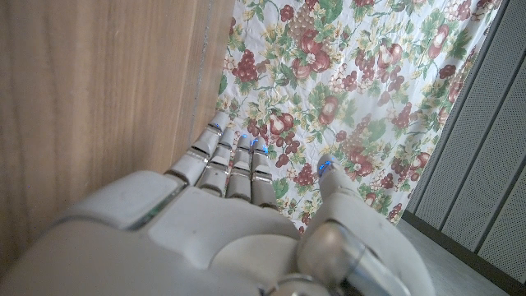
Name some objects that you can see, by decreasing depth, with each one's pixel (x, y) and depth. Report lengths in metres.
- floral fabric curtain: [373, 85], 0.645 m
- brown wooden panel: [94, 94], 0.120 m

